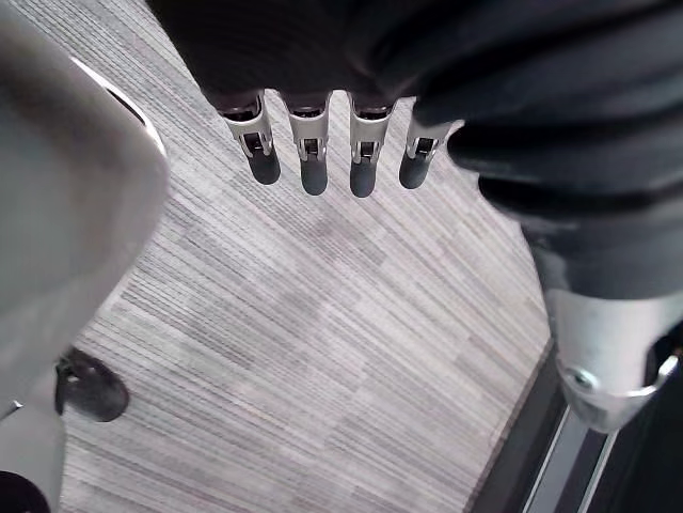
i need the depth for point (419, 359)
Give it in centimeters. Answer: Around 76.0 centimeters.
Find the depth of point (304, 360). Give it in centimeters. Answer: 65.4 centimeters or so.
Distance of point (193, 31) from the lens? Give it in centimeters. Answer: That's 6.6 centimeters.
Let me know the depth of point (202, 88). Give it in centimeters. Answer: It's 8.6 centimeters away.
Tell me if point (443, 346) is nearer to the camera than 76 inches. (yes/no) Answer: yes
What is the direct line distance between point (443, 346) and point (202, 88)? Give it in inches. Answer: It's about 30.8 inches.
